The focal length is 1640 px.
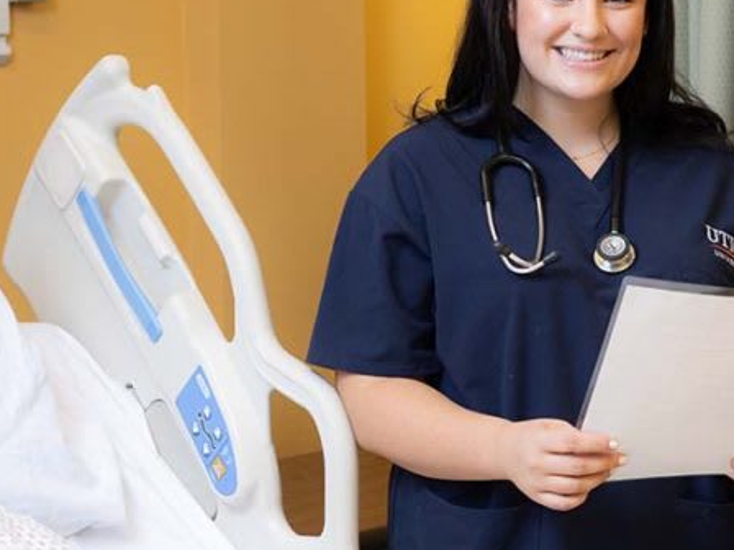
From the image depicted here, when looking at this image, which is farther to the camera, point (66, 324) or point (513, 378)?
point (66, 324)

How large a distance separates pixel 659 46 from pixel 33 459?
32.3 inches

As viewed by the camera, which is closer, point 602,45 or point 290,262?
point 602,45

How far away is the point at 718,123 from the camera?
1.75m

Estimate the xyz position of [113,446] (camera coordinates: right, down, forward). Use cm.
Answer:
(-30, 20, 196)

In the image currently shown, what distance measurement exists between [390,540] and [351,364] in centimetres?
21

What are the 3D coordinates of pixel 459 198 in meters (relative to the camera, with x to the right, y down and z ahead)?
(0.09, -0.08, 1.64)

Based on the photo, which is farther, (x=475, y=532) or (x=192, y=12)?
(x=192, y=12)

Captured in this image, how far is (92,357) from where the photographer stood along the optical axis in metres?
2.07

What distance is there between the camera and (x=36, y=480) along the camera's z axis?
6.03 ft

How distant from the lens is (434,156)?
1666mm

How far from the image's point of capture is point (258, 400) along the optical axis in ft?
5.80

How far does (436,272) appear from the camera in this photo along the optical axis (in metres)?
1.64

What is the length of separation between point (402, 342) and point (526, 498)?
20 centimetres

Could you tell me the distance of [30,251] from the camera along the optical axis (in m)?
2.14

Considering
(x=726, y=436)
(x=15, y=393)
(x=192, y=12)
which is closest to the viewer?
(x=726, y=436)

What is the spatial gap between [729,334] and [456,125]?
391mm

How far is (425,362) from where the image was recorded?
166 cm

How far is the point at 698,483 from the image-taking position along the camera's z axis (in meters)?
1.68

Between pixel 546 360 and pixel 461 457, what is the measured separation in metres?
0.13

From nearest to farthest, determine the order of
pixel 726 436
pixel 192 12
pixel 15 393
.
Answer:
pixel 726 436
pixel 15 393
pixel 192 12

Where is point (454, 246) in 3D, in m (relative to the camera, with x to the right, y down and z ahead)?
(0.09, -0.03, 1.63)

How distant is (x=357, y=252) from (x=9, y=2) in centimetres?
131
